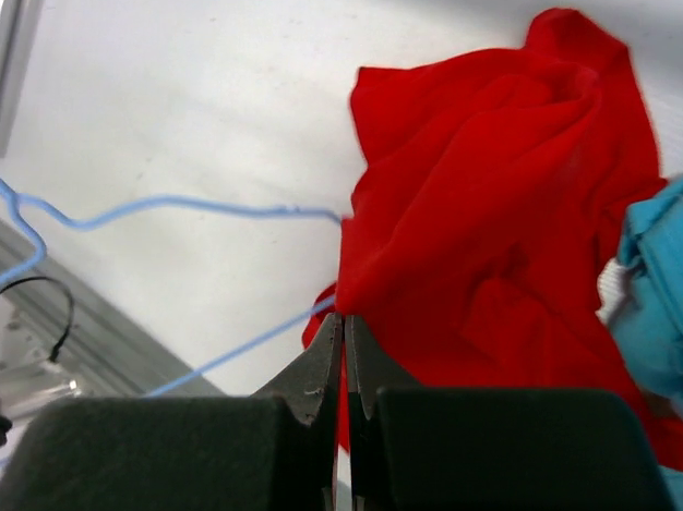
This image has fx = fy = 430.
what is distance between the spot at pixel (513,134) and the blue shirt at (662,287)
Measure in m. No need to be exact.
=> 0.13 metres
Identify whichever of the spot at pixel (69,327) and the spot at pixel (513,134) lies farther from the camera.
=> the spot at pixel (69,327)
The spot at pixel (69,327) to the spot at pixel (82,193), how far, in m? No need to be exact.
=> 0.16 metres
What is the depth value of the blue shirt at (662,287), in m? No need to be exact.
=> 0.25 metres
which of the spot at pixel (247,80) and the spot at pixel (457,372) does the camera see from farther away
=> the spot at pixel (247,80)
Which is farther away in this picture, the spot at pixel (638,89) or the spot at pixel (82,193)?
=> the spot at pixel (82,193)
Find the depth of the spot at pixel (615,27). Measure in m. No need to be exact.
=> 0.29 metres
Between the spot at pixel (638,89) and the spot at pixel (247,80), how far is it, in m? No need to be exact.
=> 0.32 metres
